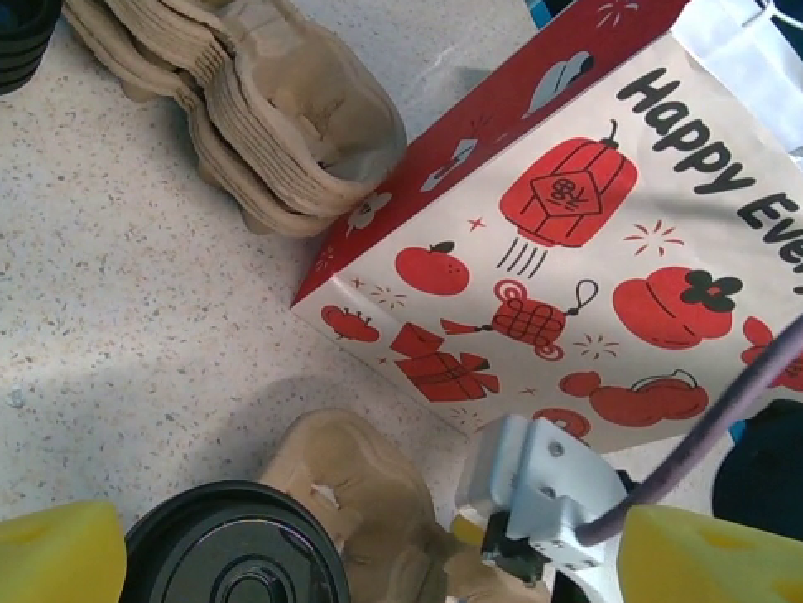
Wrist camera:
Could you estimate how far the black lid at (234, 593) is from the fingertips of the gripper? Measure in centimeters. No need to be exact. about 13 cm
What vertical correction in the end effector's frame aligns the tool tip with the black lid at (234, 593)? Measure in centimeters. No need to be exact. down by 10 cm
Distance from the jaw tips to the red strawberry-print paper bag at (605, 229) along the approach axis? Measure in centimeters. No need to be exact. about 20 cm
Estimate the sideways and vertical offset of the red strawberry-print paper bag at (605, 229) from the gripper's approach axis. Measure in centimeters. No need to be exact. right by 10 cm and down by 3 cm
